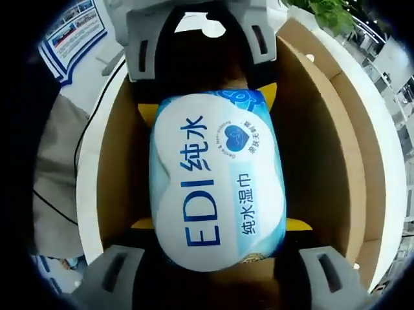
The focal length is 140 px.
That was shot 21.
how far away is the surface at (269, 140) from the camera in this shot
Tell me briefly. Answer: 7.9 centimeters.
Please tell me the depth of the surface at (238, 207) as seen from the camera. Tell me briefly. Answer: Approximately 6.6 centimeters.
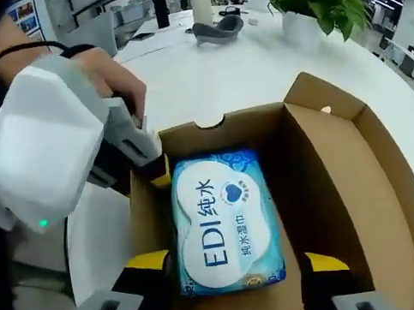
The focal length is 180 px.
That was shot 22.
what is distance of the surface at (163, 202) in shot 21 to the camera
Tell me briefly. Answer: Roughly 6.7 centimeters from the viewpoint.
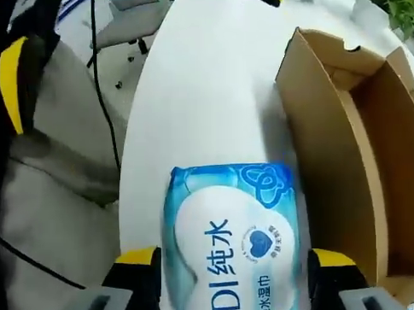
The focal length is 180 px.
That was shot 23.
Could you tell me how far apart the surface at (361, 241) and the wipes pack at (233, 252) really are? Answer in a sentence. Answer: It's about 8.3 centimeters.
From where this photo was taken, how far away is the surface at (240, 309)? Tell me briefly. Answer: Around 7.9 centimeters.
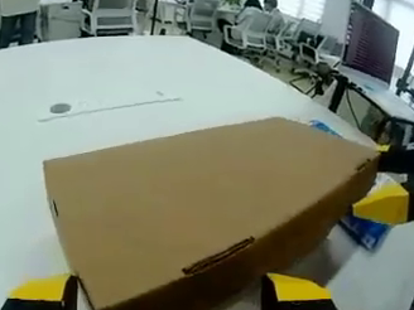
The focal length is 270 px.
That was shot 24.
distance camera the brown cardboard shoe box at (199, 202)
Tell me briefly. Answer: Estimated at 15.3 centimeters.
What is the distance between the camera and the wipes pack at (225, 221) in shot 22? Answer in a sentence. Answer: It's about 13.6 centimeters away.
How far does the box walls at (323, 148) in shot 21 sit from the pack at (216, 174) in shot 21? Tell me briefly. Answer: ~7.8 centimeters
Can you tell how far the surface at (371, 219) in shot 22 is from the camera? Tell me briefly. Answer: Somewhere near 9.4 centimeters.
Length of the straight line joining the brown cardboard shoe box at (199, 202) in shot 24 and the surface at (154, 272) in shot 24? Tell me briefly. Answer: Estimated: 5.9 centimeters.
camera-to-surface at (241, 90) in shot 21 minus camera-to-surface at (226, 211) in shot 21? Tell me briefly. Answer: 3.2 centimeters more distance.
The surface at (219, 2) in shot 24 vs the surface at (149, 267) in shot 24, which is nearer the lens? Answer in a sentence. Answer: Pretty sure it's the surface at (149, 267) in shot 24.
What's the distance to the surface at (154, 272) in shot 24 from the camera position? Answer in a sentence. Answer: Its depth is about 10.0 centimeters.
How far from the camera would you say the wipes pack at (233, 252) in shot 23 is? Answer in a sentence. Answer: The camera is 9.4 centimeters from the wipes pack at (233, 252) in shot 23.
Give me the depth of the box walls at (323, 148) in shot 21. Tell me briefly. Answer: Approximately 7.6 centimeters.
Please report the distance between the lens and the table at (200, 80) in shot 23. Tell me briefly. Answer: Roughly 21.7 centimeters from the viewpoint.
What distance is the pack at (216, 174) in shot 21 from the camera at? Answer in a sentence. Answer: Its depth is about 7.1 centimeters.
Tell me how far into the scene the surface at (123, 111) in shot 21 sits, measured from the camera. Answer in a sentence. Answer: The depth is 8.5 centimeters.
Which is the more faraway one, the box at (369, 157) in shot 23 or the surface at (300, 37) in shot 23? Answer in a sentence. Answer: The box at (369, 157) in shot 23 is further.
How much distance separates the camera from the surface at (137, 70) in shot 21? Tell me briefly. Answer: Roughly 7.5 centimeters.
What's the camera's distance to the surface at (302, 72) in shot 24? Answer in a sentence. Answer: I'd say 405.0 centimeters.
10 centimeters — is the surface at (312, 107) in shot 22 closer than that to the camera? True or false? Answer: false
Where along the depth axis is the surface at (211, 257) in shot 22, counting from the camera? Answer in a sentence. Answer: The camera is 12.1 centimeters from the surface at (211, 257) in shot 22.
